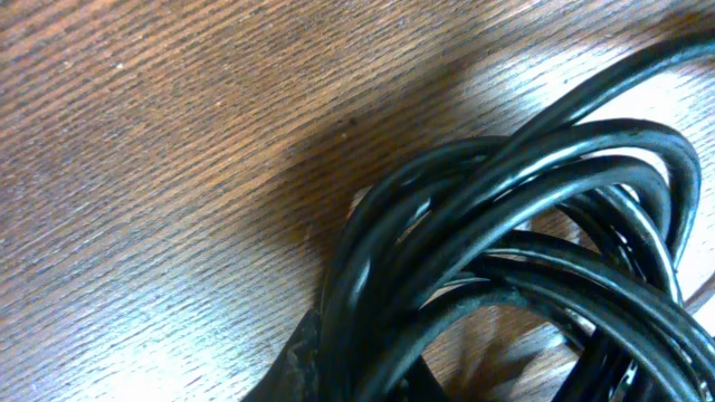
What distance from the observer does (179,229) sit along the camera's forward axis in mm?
88

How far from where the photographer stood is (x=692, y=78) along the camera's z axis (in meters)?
0.094

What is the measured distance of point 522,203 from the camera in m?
0.068

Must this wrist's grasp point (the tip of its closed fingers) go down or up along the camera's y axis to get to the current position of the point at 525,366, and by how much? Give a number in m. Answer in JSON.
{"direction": "down", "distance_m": 0.020}

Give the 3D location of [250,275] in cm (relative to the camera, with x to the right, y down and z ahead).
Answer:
(-2.8, 1.9, 9.4)

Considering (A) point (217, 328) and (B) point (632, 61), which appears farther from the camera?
(A) point (217, 328)

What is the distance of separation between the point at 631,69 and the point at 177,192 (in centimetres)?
10.4

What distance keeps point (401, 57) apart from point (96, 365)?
11.1 cm

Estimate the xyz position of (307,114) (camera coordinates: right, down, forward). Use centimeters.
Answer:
(-1.2, -2.0, 8.4)

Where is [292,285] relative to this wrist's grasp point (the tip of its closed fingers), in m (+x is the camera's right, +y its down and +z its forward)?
(-0.017, -0.012, 0.001)

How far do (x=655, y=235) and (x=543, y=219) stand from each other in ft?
0.080

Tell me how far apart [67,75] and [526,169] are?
95mm

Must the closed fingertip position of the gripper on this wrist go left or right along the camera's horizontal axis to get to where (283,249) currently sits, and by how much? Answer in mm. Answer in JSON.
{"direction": "left", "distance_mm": 18}

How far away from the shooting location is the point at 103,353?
0.094 metres

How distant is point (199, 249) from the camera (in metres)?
0.090

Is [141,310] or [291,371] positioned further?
[141,310]

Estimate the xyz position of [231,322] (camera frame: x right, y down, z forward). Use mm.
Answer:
(-34, 32, 97)

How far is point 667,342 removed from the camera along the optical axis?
7.6cm

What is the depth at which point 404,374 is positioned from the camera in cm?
6.3

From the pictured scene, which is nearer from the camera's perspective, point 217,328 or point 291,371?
point 291,371

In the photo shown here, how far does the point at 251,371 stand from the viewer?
0.102m

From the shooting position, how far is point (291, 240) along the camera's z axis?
92mm

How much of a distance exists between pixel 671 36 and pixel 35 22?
0.472 feet

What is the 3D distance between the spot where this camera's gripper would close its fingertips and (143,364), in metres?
0.058
